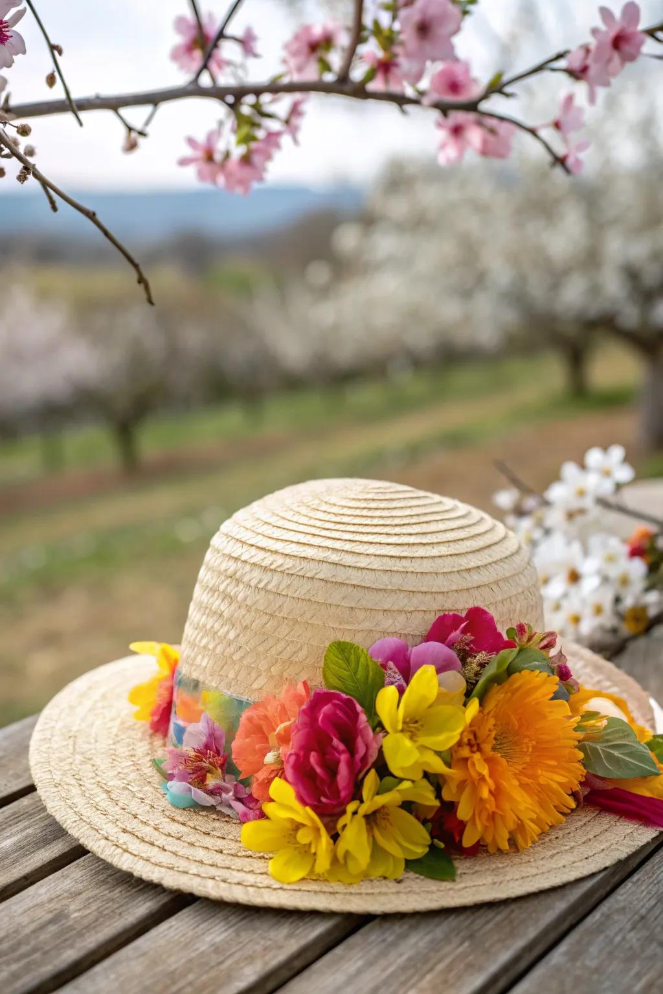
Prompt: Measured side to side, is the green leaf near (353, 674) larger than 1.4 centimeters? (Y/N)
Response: Y.

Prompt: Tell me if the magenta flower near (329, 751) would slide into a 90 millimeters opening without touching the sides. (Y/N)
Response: Y.

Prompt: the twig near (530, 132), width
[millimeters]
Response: About 5 millimeters.

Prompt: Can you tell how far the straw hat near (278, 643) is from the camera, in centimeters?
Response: About 72.0 centimeters.

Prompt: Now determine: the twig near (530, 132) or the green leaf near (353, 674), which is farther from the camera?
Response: The twig.

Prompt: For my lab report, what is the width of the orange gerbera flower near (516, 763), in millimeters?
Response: About 90 millimeters.

